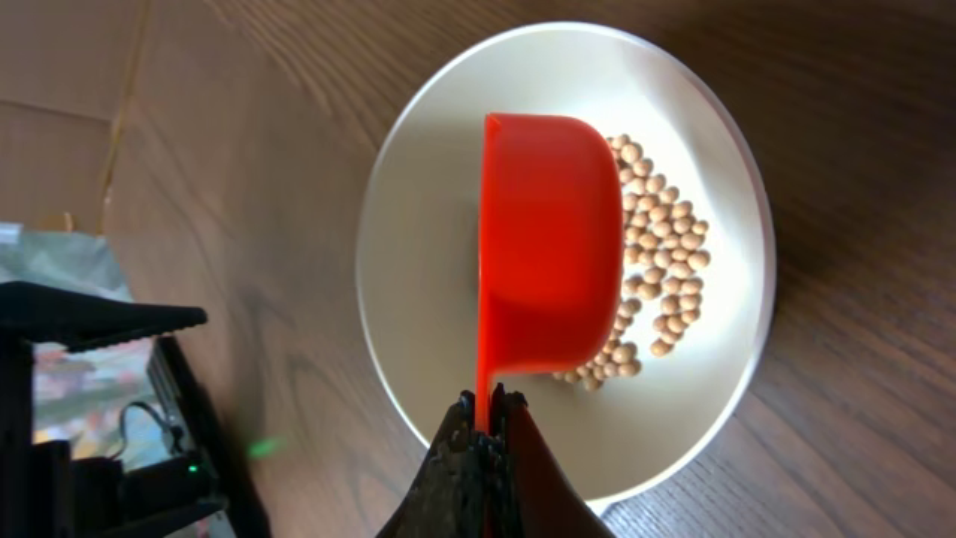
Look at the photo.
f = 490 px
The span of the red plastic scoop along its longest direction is 54mm.
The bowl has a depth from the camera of 167mm.
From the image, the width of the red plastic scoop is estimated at 29mm.
